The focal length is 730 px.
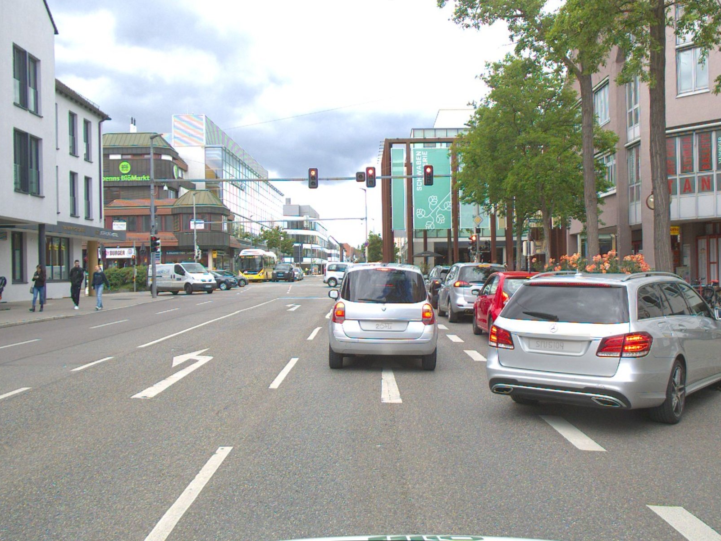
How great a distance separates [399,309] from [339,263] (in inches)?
1696

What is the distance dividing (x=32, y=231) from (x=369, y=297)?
92.4 feet

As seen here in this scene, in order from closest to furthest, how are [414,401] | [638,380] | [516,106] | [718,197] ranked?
[638,380], [414,401], [516,106], [718,197]

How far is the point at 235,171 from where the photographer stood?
1536 inches

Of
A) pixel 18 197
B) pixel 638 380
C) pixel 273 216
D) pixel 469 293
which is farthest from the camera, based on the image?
pixel 273 216

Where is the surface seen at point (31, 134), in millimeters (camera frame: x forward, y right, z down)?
(30086, -13353, -5278)

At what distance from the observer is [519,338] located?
287 inches

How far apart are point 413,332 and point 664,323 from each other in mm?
4199

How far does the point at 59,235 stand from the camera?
38046 millimetres

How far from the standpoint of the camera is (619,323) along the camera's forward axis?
6.80 m

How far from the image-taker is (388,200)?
68.6 m

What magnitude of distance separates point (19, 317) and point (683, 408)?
22352mm

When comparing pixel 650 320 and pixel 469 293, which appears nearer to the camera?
pixel 650 320

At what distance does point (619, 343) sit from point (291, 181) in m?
33.2

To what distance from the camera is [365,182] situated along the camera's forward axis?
3854cm

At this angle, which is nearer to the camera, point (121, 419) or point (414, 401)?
point (121, 419)

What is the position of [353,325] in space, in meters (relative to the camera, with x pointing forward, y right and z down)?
(10.68, -0.09, 0.76)

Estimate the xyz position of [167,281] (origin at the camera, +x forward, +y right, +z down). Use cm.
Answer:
(4745, -1244, 68)

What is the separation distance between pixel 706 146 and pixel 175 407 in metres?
29.9

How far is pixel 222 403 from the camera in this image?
26.9 feet

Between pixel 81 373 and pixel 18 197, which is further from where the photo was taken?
pixel 18 197

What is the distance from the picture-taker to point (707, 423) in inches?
288

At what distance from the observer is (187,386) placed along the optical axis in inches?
364
